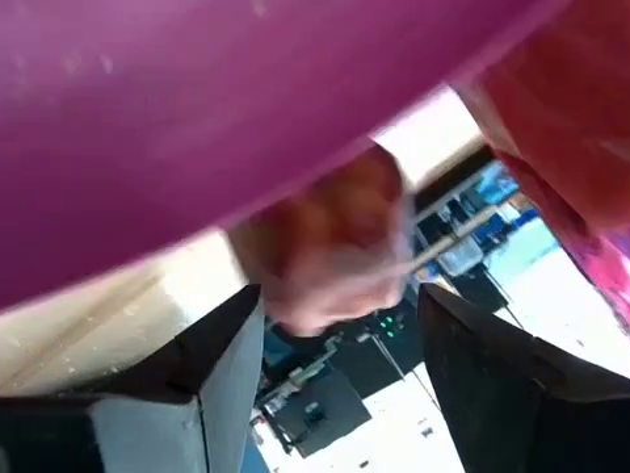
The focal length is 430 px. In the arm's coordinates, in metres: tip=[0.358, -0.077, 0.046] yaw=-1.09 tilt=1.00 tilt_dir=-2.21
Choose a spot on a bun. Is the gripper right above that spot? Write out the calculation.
Bun: at (326, 250)
Where the gripper would land: (325, 269)
Offset right in the picture ≈ 0.001 m
Offset up in the picture ≈ 0.003 m
Picture right, in the arm's axes = (cos(yaw), sin(yaw)) = (cos(-1.09), sin(-1.09)) = (0.462, -0.887)
Picture up, in the arm's axes = (-sin(yaw), cos(yaw)) = (0.887, 0.462)
Move = offset right × picture right + offset up × picture up = 0.001 × (0.462, -0.887) + 0.003 × (0.887, 0.462) = (0.003, 0.000) m
Target = tip + move = (0.358, -0.077) + (0.003, 0.000) = (0.361, -0.077) m
Length of the move = √(0.003² + 0.000²) = 0.003 m
Lined up (within 0.02 m)? 0.003 < 0.02, so yes
